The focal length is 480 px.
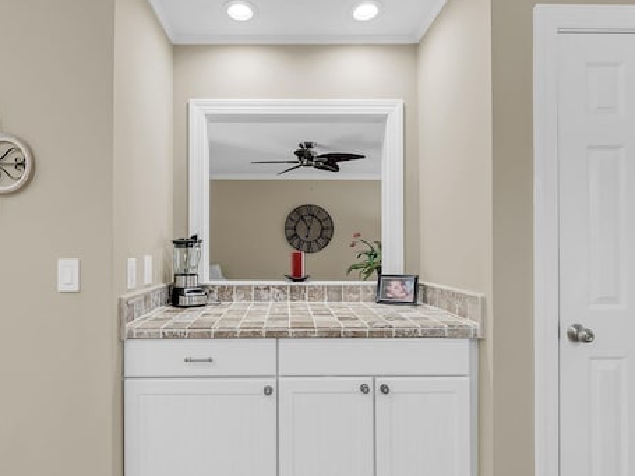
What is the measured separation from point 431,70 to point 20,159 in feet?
6.14

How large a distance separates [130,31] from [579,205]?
184cm

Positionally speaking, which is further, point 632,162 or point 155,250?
point 155,250

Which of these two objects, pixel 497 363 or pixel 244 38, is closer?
pixel 497 363

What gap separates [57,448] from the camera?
1643mm

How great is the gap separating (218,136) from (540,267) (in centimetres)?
179

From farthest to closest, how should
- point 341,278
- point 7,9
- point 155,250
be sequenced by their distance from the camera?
point 341,278, point 155,250, point 7,9

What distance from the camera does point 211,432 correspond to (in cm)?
177

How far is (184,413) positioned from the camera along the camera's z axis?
1.77 m

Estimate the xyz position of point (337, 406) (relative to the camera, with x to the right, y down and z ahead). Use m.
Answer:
(0.07, 0.65, 1.81)

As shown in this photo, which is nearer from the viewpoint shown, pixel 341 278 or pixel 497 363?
pixel 497 363

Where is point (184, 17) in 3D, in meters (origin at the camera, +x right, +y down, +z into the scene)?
(-0.66, -1.09, 2.32)

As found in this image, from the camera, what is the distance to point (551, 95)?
1789mm

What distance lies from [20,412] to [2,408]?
0.22 feet

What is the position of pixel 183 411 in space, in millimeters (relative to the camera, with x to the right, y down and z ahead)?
(-511, 659, 1767)

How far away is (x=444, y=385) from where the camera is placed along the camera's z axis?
1.84m

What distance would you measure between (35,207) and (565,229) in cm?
192

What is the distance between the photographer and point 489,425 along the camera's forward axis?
1.78 m

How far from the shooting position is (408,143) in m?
2.61

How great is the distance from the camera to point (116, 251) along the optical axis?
5.58ft

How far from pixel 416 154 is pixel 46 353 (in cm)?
200

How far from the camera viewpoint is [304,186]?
3778mm

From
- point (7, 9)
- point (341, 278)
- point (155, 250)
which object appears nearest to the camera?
point (7, 9)
